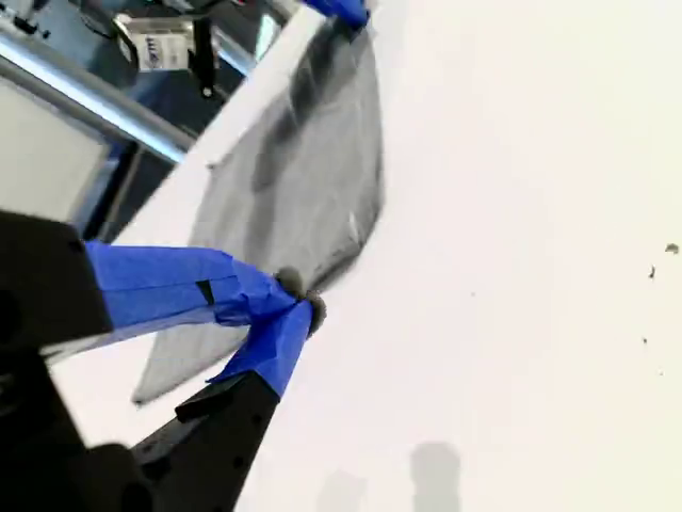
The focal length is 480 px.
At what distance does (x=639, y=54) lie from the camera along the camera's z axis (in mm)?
177

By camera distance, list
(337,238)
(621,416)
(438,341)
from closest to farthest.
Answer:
(621,416) < (438,341) < (337,238)

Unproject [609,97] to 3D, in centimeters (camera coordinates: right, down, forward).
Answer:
(9.8, -5.9, 18.0)

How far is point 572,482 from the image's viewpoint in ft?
0.45

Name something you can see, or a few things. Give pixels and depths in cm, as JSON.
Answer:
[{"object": "towel", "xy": [289, 204], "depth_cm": 35.2}]

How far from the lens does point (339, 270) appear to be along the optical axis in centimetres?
26.8

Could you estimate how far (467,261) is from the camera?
0.20m

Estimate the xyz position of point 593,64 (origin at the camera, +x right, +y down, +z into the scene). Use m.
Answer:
(0.099, -0.076, 0.193)

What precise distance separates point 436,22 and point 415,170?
0.374 ft

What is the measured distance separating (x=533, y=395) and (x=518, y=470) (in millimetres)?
24

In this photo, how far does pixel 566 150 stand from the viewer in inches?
7.28

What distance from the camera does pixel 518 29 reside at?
0.788 ft

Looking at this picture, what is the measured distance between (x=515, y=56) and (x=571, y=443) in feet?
0.58

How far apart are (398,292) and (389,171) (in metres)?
0.08

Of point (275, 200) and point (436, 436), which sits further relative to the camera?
point (275, 200)

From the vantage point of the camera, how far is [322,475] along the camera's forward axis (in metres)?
0.21

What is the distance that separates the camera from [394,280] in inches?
9.05

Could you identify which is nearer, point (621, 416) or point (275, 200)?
point (621, 416)
